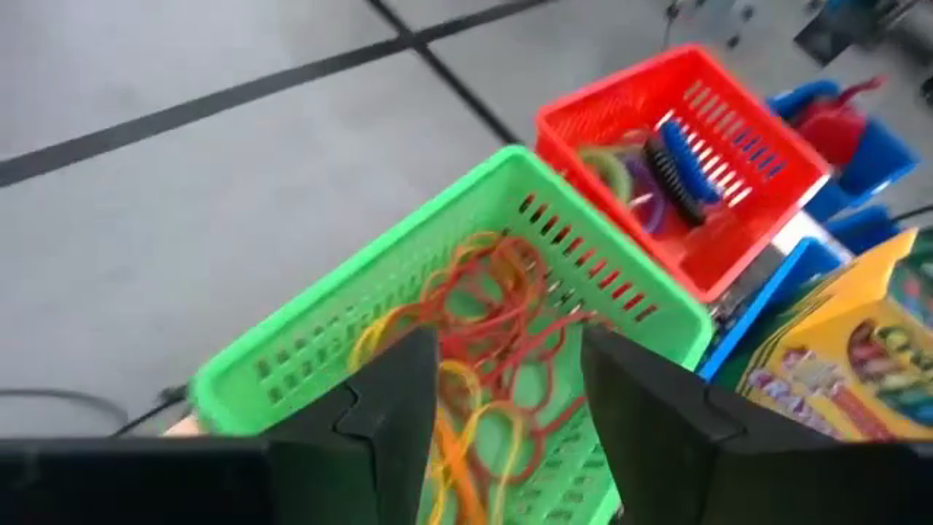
What lateral offset separates the green basket near <280, 365> from the gripper's fingertips? Round it.
Answer: 0.08 m to the left
Robot self-check: advance 0.07 m in gripper direction; still short of the green basket near <280, 365>? Write 1 for yes and 0 for no.
Answer: 0
What left-right and up-down translation of the end effector aligns it with the red basket near <766, 169>, leaving depth alone? Round it.
Answer: 0.16 m to the right, then 0.01 m up
The red basket near <766, 169>: how far in front of the fingers, along the direction the hand points? Round it.
Answer: 0.19 m
